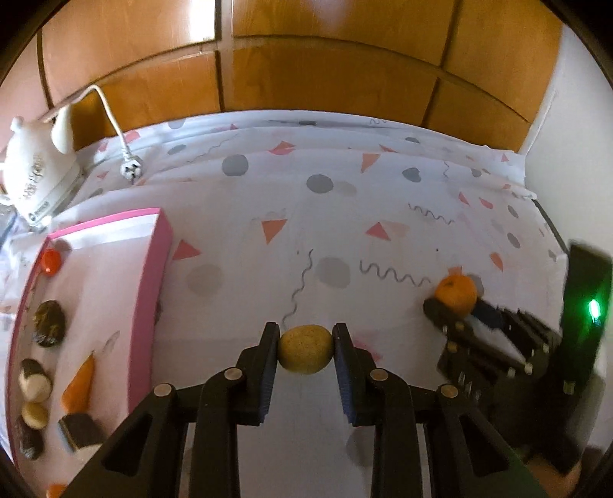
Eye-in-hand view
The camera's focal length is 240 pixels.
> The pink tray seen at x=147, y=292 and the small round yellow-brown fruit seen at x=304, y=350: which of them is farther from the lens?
pink tray
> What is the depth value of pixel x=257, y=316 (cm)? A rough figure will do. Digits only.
16
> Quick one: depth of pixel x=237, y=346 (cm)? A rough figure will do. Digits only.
15
